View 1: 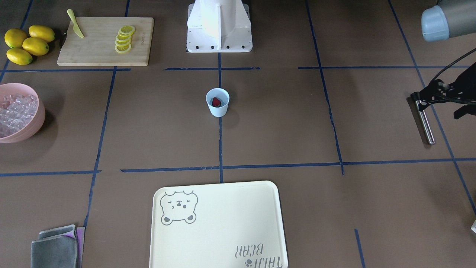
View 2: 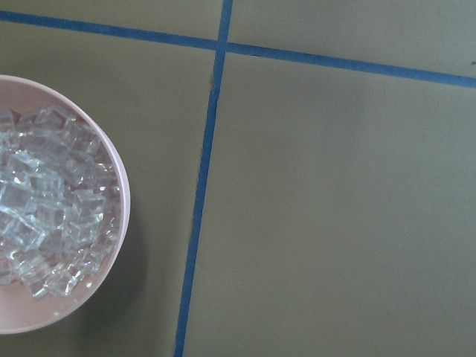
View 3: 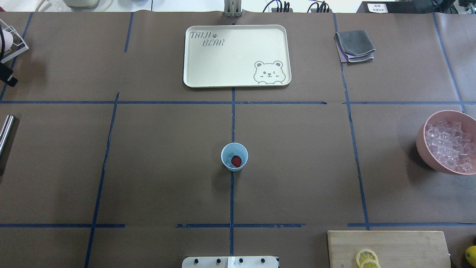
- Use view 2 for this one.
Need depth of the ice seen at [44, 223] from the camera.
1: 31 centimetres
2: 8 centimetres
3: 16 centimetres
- 1
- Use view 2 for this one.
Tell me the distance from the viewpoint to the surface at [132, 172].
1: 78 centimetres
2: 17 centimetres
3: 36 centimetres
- 3
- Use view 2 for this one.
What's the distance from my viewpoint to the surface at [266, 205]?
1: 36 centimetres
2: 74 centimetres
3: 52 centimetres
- 1
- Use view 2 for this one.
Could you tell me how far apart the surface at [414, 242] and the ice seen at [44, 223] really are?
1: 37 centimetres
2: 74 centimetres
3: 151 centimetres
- 1
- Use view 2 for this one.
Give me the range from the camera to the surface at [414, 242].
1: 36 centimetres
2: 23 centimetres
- 1
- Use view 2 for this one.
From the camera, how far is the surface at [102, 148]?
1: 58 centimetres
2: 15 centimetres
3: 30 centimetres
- 3
